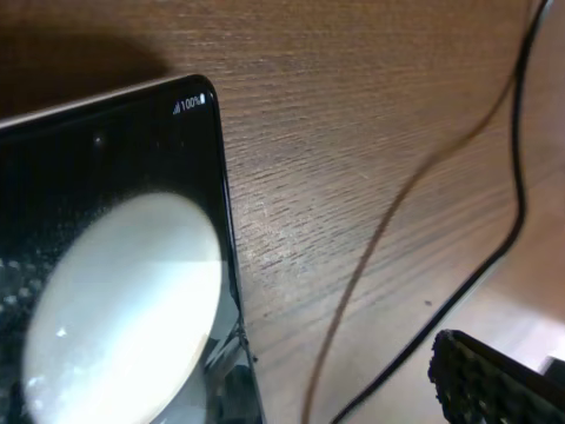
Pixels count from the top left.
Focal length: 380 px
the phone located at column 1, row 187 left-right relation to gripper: left
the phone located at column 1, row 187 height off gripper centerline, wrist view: up: 49 millimetres
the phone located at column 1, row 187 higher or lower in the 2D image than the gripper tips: higher
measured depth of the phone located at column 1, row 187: 62 millimetres
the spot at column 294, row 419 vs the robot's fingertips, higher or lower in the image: lower
